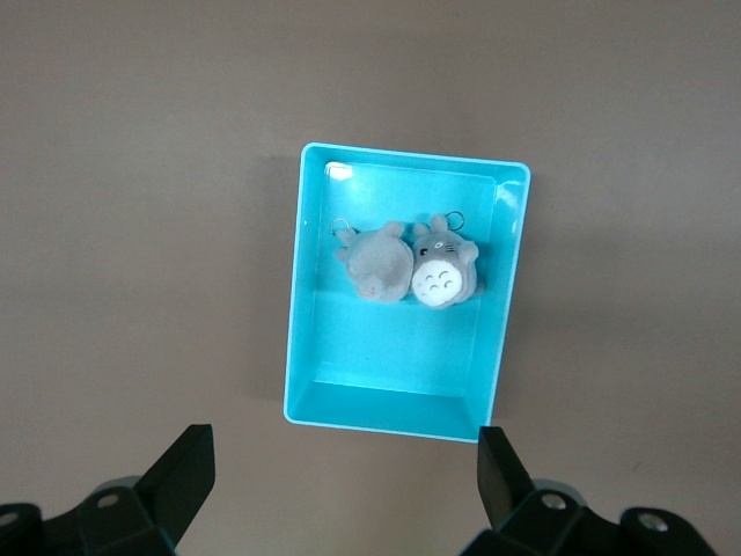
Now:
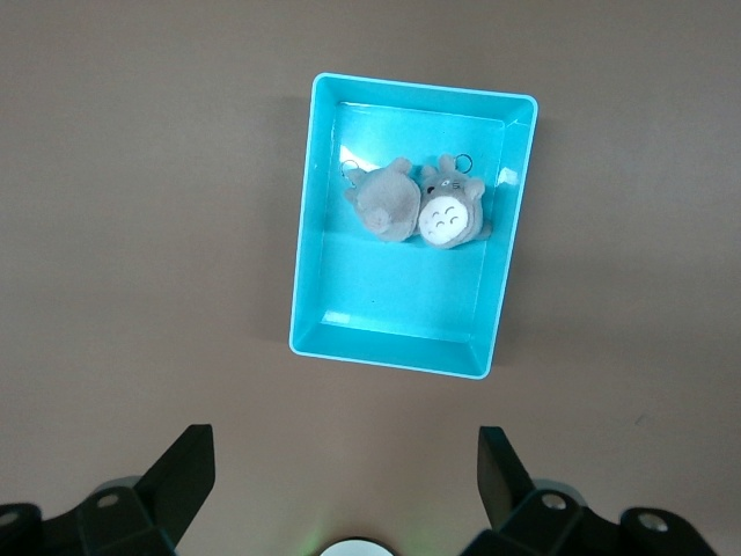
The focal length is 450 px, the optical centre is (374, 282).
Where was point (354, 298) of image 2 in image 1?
[348, 355]
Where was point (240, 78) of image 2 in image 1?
[226, 138]
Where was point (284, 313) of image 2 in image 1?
[276, 372]
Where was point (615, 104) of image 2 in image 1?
[605, 160]
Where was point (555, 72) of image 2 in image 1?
[544, 129]
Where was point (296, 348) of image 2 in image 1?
[291, 416]
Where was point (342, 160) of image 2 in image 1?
[332, 219]
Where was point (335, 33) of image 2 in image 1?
[322, 92]
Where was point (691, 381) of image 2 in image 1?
[687, 428]
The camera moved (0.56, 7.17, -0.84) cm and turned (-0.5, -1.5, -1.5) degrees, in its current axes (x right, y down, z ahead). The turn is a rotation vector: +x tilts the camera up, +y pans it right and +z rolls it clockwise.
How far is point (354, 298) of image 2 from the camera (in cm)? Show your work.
In image 1: (348, 355)
Lens distortion: small
With the camera's turn undone = (348, 355) rotated by (0.5, 1.5, 1.5) degrees = (358, 350)
Disparity in y = 350 - 298 = 52 px
Pixels from centre = 350 - 282 = 68 px
Depth = (focal length * move down - pixels from centre * move ahead) / disparity = (450 * 7.17 - 68 * (-0.84)) / 52 = (3226.5 - (-57.12)) / 52 = 3283.62 / 52 = 63.1 cm
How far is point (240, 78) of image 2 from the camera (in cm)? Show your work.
In image 1: (226, 138)
Lens distortion: small
With the camera's turn undone = (226, 138) rotated by (0.5, 1.5, 1.5) degrees = (242, 131)
Disparity in y = 131 - 78 = 53 px
Pixels from centre = 131 - 282 = -151 px
Depth = (focal length * move down - pixels from centre * move ahead) / disparity = (450 * 7.17 - (-151) * (-0.84)) / 53 = (3226.5 - 126.84) / 53 = 3099.66 / 53 = 58.5 cm
